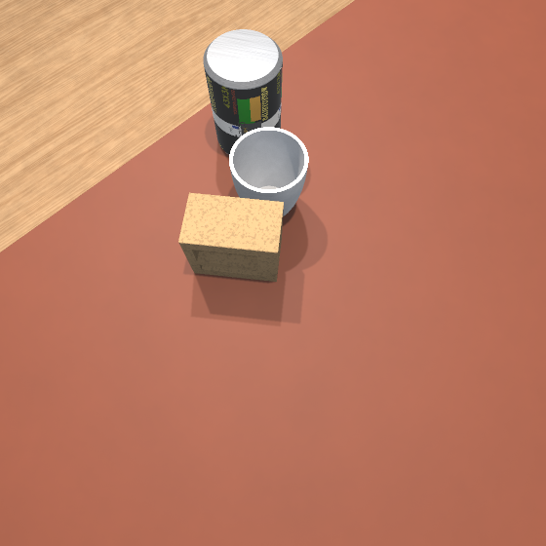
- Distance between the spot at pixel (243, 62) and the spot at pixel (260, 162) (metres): 0.093
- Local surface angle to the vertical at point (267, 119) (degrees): 0
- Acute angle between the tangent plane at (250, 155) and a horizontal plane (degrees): 85
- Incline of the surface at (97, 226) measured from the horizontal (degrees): 0
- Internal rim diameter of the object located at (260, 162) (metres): 0.066
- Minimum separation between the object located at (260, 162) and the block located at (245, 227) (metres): 0.004
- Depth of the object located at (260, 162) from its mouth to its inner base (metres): 0.074
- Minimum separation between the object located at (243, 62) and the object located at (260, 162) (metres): 0.021
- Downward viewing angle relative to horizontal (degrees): 69
